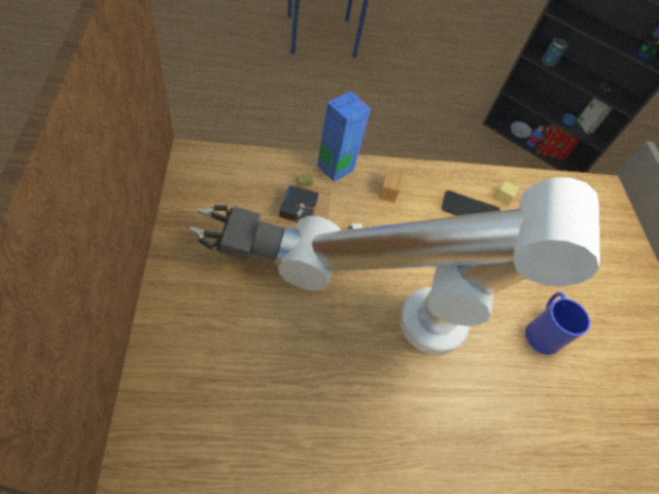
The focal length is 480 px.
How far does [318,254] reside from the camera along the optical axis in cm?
94.5

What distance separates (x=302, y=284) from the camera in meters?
1.009

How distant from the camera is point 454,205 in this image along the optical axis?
1199mm

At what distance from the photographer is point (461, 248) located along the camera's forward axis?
751mm

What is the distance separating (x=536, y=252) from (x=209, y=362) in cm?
61.1

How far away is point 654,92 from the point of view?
2.095m

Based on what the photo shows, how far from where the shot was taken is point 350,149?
113.1 centimetres

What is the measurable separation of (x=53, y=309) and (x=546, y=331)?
2.860ft

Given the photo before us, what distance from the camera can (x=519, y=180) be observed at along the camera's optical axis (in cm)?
129.2

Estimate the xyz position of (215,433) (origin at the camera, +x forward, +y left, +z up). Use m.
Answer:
(0.840, 0.201, -0.330)

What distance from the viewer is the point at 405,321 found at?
38.36 inches

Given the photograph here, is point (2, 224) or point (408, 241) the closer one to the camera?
point (2, 224)

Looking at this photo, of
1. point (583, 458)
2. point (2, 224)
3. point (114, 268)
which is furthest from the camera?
point (583, 458)

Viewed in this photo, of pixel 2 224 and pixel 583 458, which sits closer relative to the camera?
pixel 2 224

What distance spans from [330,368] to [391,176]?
499 mm

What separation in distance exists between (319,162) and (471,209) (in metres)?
0.400

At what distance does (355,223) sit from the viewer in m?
1.123

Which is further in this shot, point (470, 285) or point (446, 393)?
point (446, 393)

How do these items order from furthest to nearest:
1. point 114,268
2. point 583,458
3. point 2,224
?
1. point 583,458
2. point 114,268
3. point 2,224

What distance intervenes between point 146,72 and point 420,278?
2.336ft

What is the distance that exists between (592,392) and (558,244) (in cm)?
52.2

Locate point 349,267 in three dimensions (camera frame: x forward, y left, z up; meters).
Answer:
(0.915, -0.039, -0.039)

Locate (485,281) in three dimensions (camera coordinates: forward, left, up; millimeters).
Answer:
(776, -254, -56)
